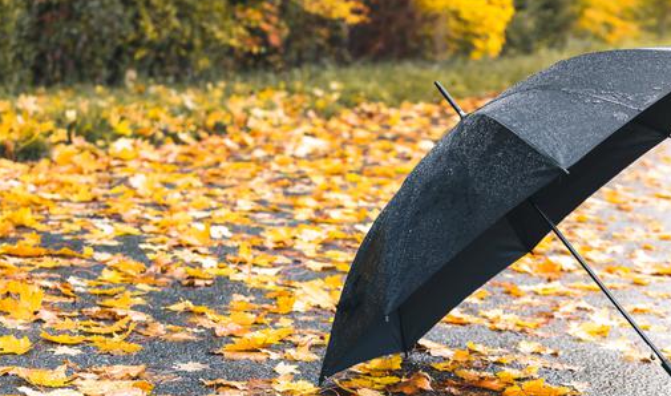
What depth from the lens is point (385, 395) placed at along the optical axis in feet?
11.9

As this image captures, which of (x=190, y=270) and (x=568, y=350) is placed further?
(x=190, y=270)

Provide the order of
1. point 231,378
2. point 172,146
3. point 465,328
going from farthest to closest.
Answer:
point 172,146
point 465,328
point 231,378

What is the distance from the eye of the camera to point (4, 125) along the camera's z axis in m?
7.52

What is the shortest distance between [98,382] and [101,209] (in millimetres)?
2969

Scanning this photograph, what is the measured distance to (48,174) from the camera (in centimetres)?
707

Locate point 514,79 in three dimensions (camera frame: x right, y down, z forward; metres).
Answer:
(2.38, -1.58, 15.18)

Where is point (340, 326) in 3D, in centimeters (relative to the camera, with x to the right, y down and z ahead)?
(2, 38, 336)

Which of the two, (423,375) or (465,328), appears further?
(465,328)

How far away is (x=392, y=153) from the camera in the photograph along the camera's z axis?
9.27 meters

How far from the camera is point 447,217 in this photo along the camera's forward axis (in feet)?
10.1

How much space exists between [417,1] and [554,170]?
12.9 m

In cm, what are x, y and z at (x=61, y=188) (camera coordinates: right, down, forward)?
(-162, -6, 684)

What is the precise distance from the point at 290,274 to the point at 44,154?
297cm

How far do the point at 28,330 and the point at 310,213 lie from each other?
2.70 m

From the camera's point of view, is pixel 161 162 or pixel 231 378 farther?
pixel 161 162

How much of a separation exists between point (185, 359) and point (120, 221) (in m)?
2.38

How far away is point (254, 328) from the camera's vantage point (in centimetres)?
429

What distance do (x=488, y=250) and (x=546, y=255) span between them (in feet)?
7.49

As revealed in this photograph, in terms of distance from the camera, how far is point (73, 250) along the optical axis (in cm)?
537

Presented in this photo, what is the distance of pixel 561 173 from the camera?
295 cm

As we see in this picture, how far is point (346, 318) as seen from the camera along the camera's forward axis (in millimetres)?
3340

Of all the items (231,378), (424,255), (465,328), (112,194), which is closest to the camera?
(424,255)
